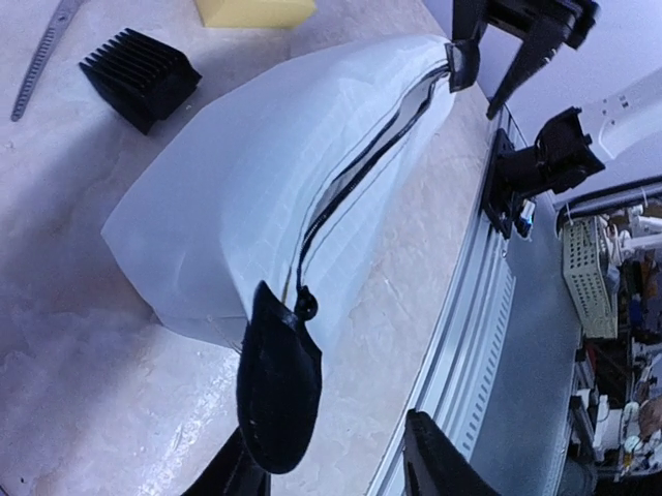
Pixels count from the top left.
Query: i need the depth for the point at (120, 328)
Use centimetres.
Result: 14.5 cm.
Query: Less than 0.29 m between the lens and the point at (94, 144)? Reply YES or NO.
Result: YES.
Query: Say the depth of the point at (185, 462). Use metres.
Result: 0.150 m.
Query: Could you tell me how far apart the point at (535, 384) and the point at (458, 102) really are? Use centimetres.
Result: 41.2 cm.
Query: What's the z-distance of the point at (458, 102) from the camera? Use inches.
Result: 17.3 in.
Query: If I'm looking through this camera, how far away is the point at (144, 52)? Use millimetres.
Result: 164 mm.
